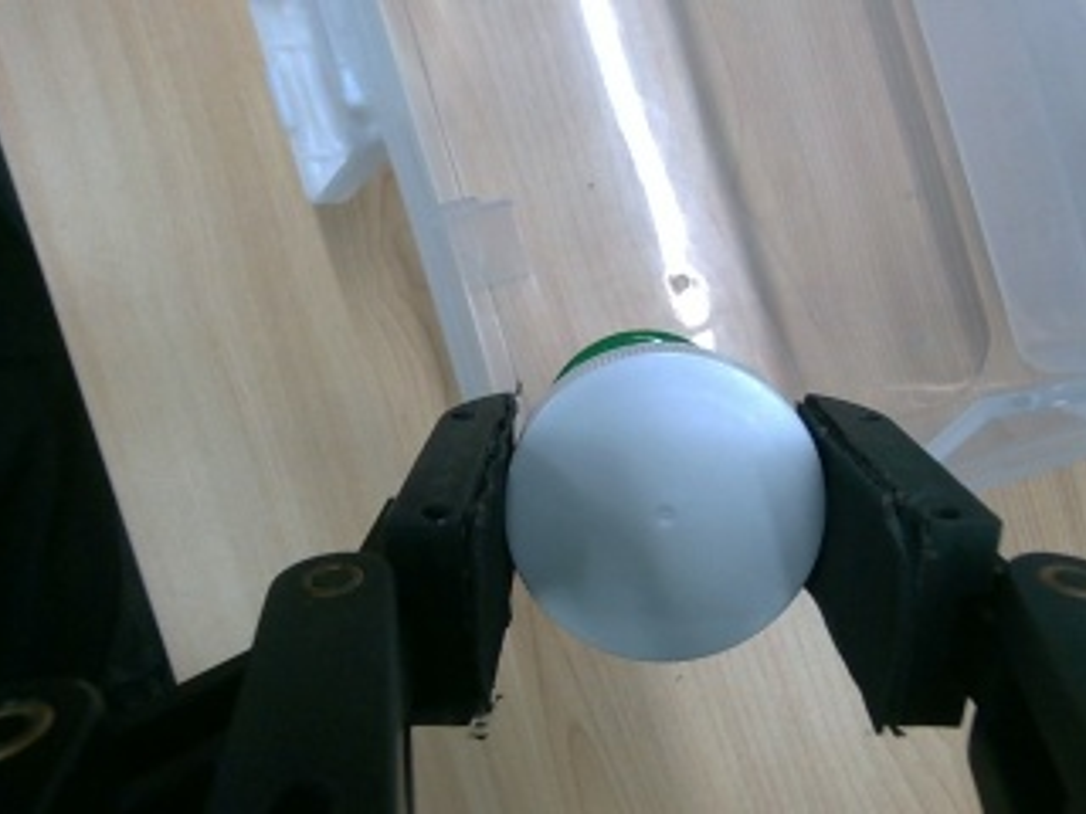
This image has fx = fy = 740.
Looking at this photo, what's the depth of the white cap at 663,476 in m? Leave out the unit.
0.084
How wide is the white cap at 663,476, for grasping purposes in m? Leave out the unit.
0.037
